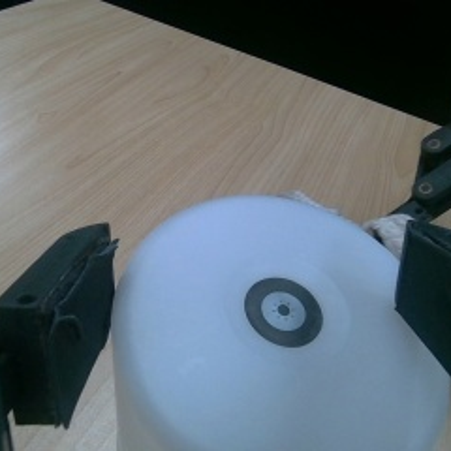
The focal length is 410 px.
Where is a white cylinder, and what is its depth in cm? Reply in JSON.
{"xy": [271, 359], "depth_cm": 8.0}
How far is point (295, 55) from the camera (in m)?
0.54
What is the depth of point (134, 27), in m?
0.48
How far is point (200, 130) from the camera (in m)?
0.35
